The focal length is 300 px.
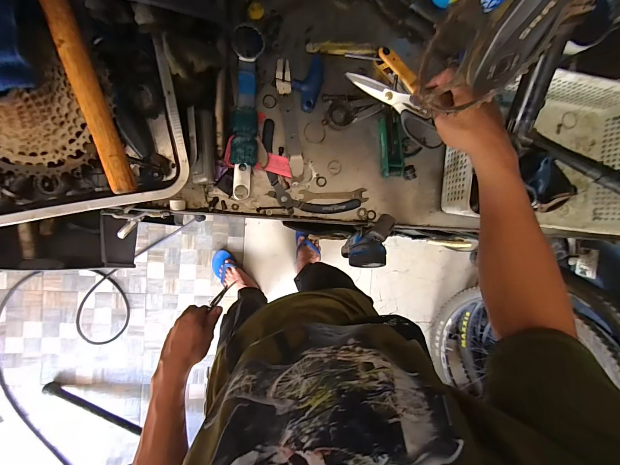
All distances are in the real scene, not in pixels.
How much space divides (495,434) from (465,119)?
32.3cm

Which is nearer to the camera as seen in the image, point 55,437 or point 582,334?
point 582,334

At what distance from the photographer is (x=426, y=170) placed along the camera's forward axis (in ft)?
1.832

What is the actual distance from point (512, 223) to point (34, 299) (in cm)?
159.1

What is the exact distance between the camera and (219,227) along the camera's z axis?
4.192 ft

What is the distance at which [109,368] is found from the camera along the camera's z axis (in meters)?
1.250

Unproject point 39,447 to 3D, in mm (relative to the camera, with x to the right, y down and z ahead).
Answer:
(-1122, 894, 1252)

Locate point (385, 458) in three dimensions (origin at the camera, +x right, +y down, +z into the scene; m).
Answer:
(0.050, 0.150, 0.200)

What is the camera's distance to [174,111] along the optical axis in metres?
0.383

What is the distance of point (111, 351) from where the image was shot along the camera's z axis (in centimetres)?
125.2

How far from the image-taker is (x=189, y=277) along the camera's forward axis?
1284 mm

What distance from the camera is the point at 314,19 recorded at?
1.609 feet

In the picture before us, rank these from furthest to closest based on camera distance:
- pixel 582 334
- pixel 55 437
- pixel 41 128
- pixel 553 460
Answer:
pixel 55 437, pixel 582 334, pixel 41 128, pixel 553 460

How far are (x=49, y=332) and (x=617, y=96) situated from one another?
5.959 feet

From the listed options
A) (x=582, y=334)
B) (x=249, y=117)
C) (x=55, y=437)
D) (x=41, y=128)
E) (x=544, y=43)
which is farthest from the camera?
(x=55, y=437)

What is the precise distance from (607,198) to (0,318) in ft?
6.190

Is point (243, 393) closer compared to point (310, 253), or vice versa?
point (243, 393)

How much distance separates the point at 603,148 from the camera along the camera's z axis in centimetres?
56.5

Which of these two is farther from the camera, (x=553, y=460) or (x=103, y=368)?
(x=103, y=368)

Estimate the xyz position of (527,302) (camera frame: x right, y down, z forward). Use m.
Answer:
(0.247, 0.079, 0.343)

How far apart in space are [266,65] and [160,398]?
1.730ft

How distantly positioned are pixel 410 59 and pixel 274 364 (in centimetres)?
54.3

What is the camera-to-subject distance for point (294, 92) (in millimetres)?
488
